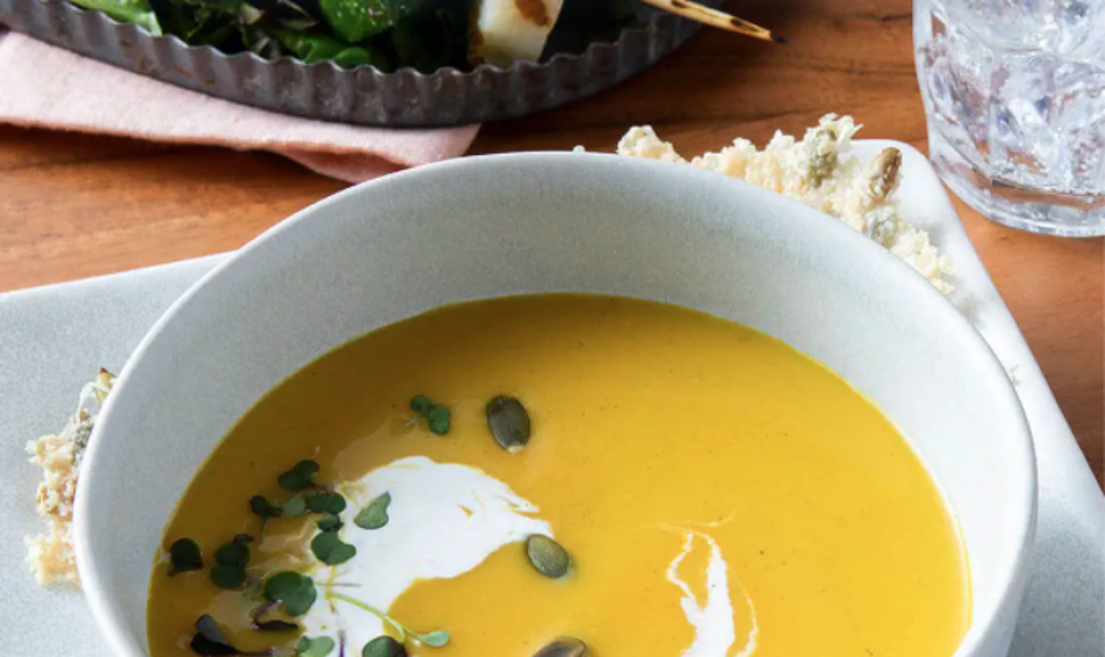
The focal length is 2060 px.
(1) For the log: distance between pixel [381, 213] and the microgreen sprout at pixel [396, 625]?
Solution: About 0.080 m.
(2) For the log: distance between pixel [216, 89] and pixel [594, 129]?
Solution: About 0.098 m.
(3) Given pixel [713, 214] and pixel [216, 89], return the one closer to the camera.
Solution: Pixel [713, 214].
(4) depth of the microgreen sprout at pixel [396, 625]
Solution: About 0.358 m.
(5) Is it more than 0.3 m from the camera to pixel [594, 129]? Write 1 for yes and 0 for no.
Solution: 1
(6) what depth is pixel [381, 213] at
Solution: About 0.389 m.
